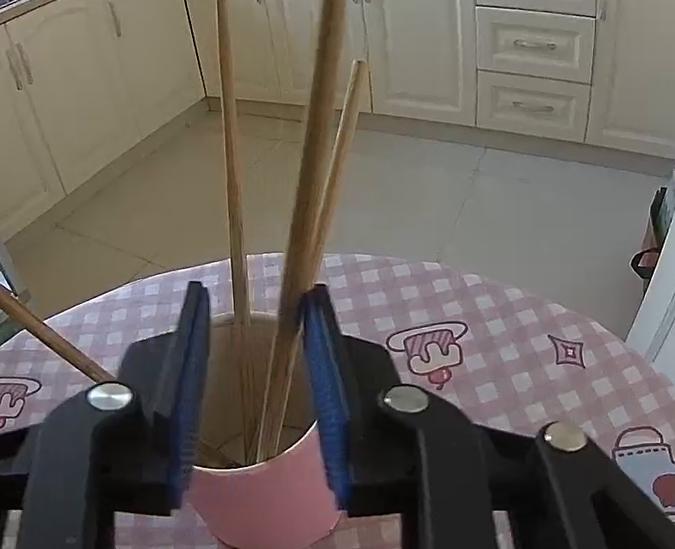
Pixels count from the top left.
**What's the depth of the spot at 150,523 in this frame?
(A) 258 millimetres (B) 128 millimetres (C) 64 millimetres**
A

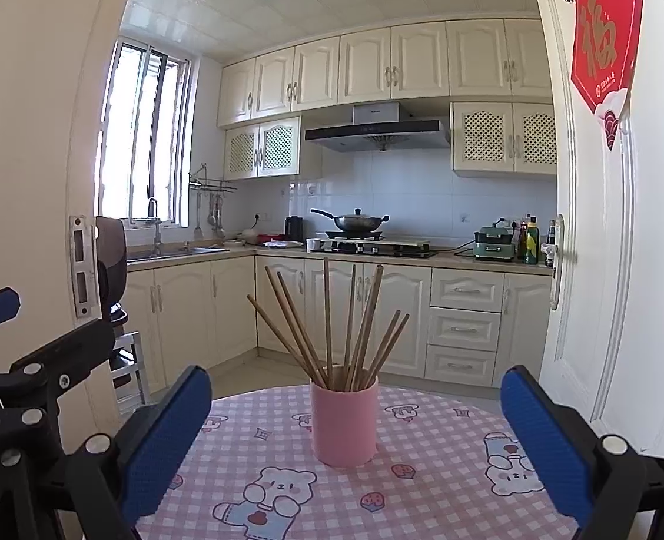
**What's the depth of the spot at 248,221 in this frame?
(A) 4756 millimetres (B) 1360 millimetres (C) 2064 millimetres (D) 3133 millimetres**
D

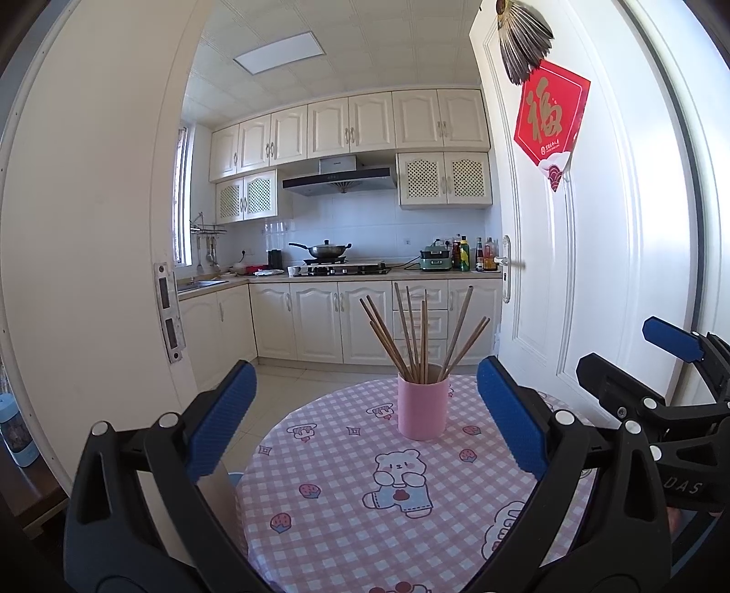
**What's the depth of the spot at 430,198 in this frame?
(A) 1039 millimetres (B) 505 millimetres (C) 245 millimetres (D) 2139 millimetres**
D

